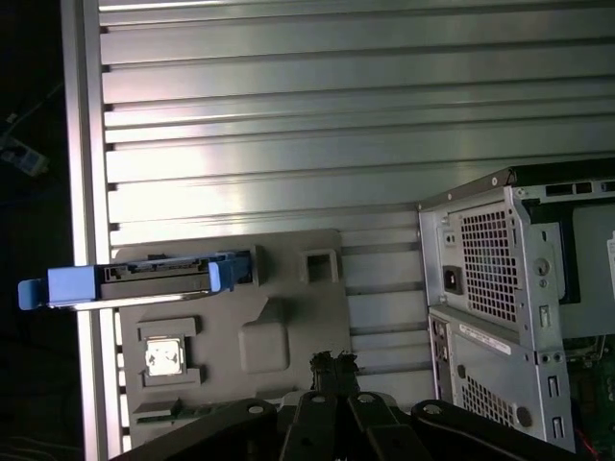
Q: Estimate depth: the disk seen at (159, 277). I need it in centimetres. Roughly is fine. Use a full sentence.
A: The distance from the camera to the disk seen at (159, 277) is 22 centimeters.
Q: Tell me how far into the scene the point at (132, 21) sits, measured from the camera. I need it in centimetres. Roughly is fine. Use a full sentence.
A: The distance between the lens and the point at (132, 21) is 37 centimeters.
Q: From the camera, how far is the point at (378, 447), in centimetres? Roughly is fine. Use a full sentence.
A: Measured from the camera, the point at (378, 447) is 9 centimeters away.
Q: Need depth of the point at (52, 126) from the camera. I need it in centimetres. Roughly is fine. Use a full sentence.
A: From the viewpoint of this photo, the point at (52, 126) is 116 centimeters away.
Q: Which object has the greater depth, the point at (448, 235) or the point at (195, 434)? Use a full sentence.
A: Comparing the point at (448, 235) with the point at (195, 434), the object at greater depth is the point at (448, 235).
